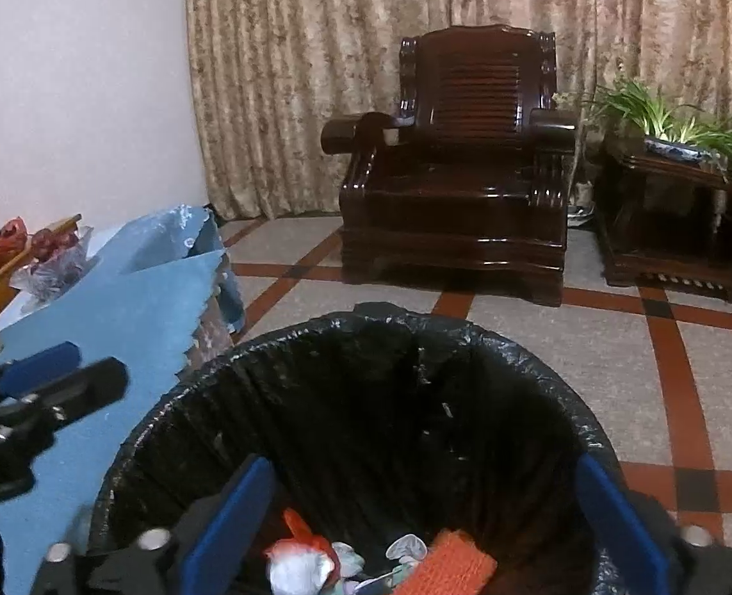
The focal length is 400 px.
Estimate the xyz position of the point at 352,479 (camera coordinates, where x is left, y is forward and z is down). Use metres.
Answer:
(0.018, 0.367, 0.181)

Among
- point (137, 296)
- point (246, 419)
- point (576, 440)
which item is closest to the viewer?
point (576, 440)

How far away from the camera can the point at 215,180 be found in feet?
8.51

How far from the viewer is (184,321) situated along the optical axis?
46.1 centimetres

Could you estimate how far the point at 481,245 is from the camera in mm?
1221

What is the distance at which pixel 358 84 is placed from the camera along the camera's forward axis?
6.397 ft

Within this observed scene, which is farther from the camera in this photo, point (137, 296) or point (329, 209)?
point (329, 209)

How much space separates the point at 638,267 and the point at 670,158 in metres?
0.43

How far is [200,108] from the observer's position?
92.85 inches

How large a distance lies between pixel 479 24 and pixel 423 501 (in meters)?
1.92

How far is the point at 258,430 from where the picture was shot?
1.070ft

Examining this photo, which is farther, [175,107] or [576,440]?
[175,107]

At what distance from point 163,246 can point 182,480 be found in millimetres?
829

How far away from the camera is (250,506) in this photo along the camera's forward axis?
96 millimetres

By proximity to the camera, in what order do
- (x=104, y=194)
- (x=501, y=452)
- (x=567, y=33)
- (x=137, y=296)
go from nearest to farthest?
(x=501, y=452) → (x=137, y=296) → (x=567, y=33) → (x=104, y=194)

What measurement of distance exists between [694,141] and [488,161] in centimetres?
88.4

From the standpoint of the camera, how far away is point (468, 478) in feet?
0.99

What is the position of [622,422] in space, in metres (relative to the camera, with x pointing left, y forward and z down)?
(-0.597, 0.747, 0.284)

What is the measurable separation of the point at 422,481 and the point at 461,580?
105 millimetres

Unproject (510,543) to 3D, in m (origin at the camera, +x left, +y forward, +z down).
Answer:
(-0.111, 0.254, 0.196)

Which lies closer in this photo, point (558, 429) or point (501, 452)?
point (558, 429)

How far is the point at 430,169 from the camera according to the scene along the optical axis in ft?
5.06

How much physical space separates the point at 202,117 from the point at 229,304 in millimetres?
1821
